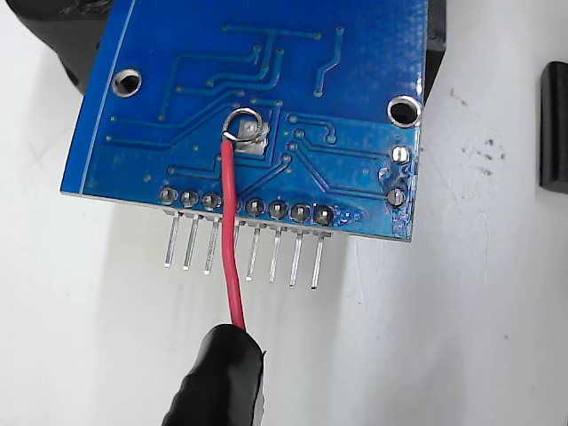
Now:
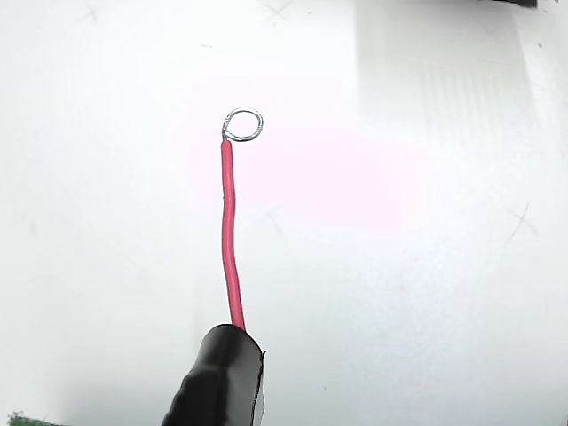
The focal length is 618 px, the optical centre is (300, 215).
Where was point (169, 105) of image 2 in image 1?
out of view
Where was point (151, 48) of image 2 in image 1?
out of view
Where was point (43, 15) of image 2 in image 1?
out of view
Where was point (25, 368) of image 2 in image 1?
out of view
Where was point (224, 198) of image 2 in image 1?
out of view
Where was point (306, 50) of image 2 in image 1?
[55, 225]
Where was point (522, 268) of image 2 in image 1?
out of view
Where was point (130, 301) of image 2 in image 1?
out of view
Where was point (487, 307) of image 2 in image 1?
out of view
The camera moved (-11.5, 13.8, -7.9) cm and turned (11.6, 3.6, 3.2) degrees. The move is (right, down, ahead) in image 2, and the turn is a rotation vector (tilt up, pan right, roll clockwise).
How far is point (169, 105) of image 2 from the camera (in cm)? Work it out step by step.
Match in image 1: out of view, so can't triangulate
Depth by eye ≈ 28.4 cm
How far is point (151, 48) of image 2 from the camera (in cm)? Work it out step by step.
Match in image 1: out of view, so can't triangulate
Depth by eye ≈ 30.1 cm
